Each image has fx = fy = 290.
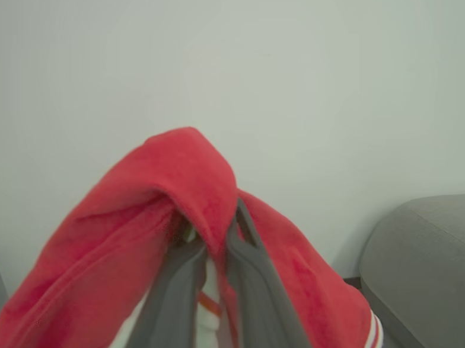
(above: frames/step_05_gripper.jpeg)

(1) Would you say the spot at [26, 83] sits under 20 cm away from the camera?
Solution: no
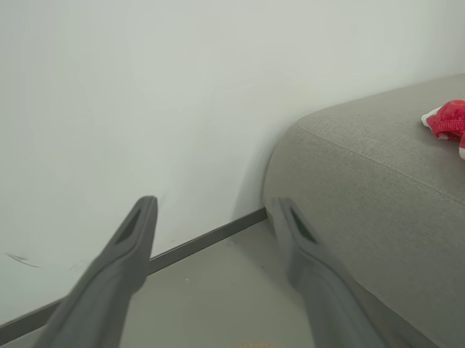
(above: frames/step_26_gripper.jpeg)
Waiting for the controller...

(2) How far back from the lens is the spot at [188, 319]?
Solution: Around 56.9 cm.
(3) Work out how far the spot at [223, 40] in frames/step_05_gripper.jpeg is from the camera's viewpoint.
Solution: I'd estimate 48.9 cm.
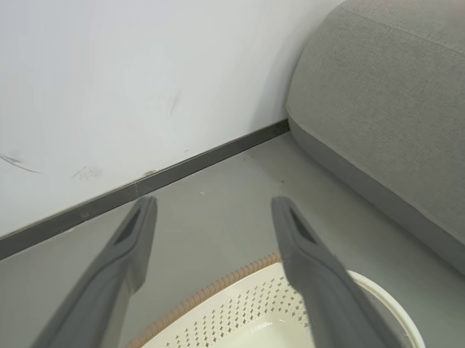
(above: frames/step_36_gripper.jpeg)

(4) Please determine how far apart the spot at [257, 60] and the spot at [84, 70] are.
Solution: Straight line: 29.8 cm.
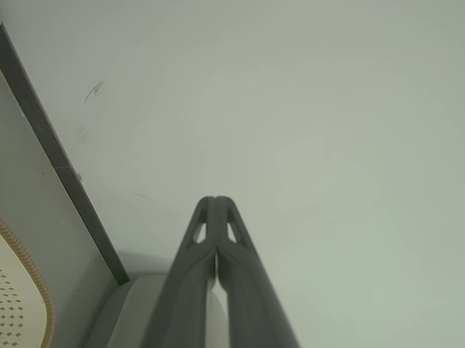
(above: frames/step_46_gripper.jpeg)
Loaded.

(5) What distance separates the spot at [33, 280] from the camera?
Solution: 40.6 cm or so.
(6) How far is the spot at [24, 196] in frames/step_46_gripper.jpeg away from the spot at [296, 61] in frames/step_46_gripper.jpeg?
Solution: Estimated: 57.6 cm.
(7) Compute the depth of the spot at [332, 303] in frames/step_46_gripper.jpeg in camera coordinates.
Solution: It's about 83.2 cm away.
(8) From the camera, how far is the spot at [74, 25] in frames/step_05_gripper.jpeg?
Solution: The depth is 42.5 cm.
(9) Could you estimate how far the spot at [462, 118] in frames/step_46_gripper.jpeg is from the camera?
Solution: Looks like 52.9 cm.
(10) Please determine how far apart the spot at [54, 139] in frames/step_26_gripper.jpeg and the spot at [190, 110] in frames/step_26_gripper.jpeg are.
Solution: Estimated: 21.7 cm.
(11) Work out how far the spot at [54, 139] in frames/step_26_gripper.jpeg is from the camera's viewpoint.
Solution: Roughly 39.9 cm.
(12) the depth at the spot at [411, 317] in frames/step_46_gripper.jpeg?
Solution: Roughly 84.6 cm from the viewpoint.
